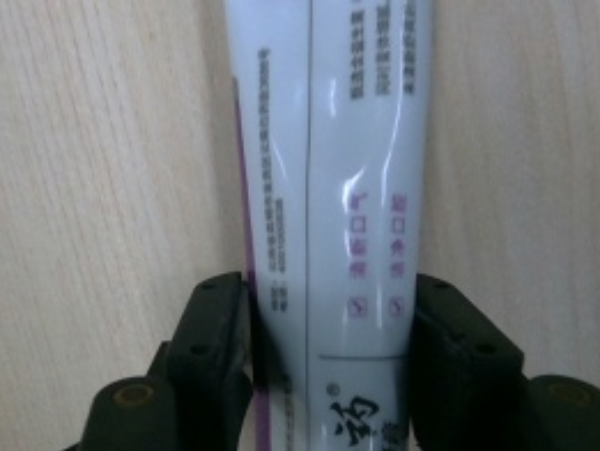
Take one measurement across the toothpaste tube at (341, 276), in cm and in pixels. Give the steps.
True size: about 2.6 cm
Endpoints: (251, 276), (414, 276)
Apparent size = 414 - 251 = 163 px
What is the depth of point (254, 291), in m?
0.09
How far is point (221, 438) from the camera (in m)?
0.07
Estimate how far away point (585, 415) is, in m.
0.06
